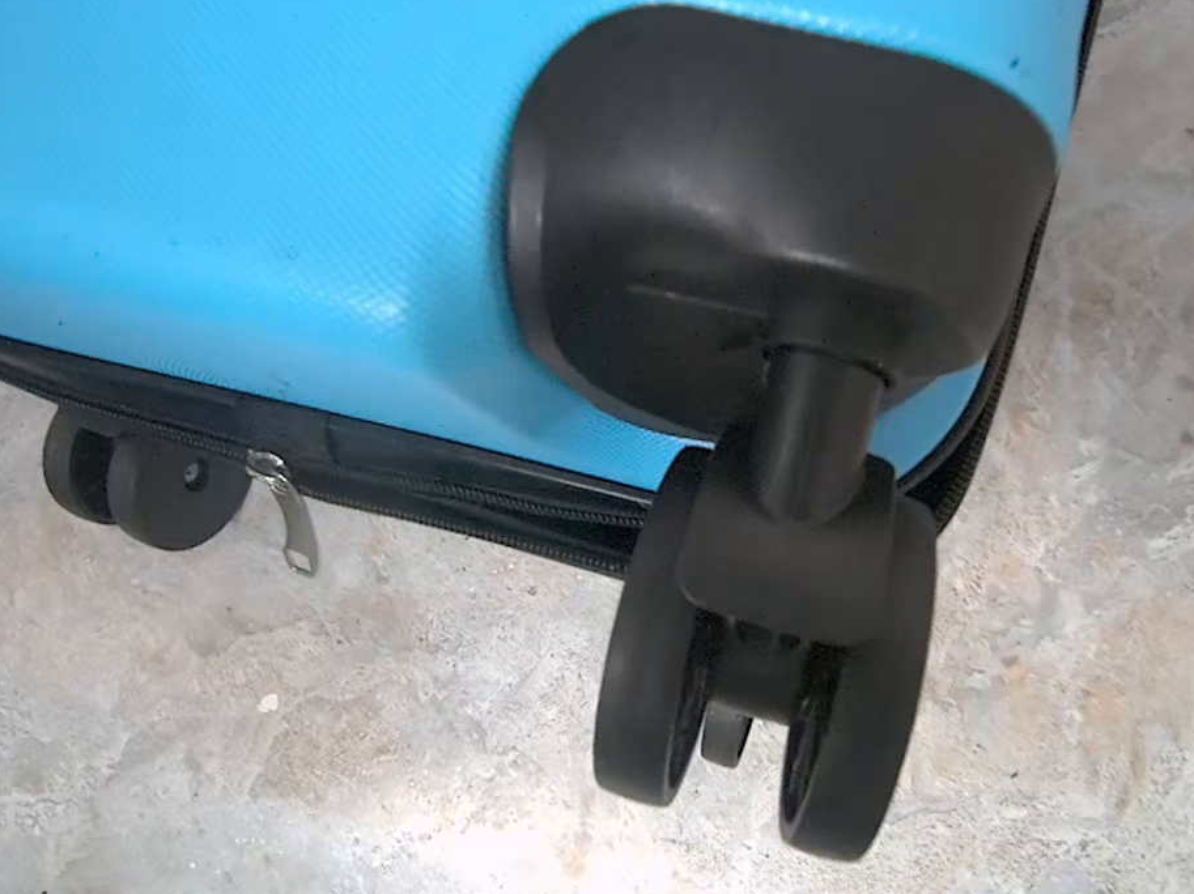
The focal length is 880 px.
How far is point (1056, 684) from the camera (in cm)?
30.5
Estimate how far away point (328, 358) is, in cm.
11.6
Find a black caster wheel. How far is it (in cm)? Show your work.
Position in the image: (181, 488)
Edges: (106, 477), (233, 517)
Span in the image = √((233 - 106)² + (517 - 477)²) = 133 px
Real span ≈ 5.3 cm
Depth = focal length × real span / span in the image = 880 × 5.3 / 133 = 35.1 cm
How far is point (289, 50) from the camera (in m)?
0.111
